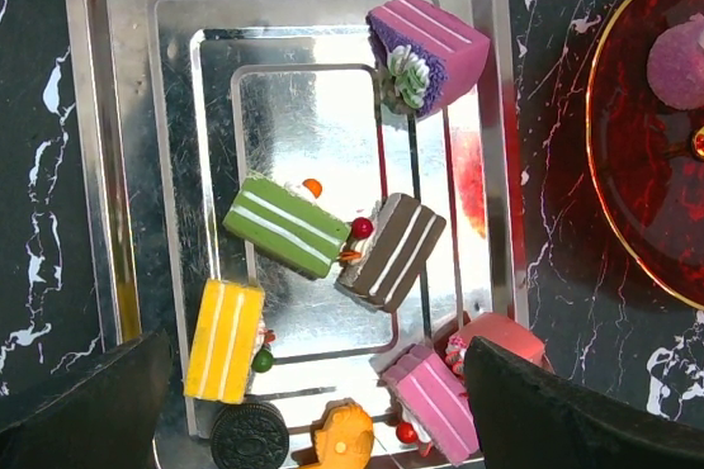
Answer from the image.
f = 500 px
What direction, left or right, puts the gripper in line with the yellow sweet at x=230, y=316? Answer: left
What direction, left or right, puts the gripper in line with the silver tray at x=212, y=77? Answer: left
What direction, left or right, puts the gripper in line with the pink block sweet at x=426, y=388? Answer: right
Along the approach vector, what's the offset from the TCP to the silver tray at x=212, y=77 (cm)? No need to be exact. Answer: about 19 cm
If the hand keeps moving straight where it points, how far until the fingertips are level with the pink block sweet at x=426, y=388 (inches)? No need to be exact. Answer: about 2 in
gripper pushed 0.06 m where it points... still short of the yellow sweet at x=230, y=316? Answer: yes
